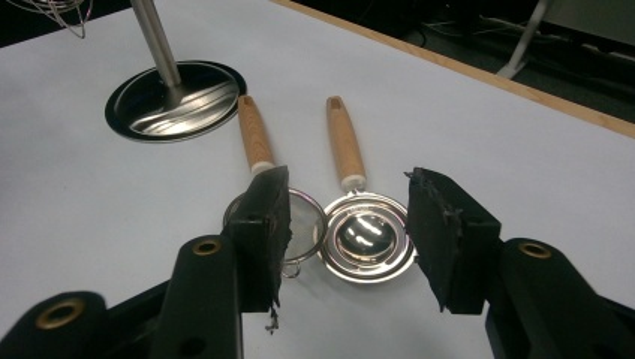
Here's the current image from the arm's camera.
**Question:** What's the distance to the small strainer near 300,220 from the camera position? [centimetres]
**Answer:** 24.9 centimetres

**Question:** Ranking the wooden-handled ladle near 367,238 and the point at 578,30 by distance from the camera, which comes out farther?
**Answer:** the point at 578,30

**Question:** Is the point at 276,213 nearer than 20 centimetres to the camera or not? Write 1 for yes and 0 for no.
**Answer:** 1

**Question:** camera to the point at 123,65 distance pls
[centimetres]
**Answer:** 40.0 centimetres

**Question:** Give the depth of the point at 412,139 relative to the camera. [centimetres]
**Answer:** 30.9 centimetres

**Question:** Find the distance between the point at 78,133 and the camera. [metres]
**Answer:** 0.316 metres

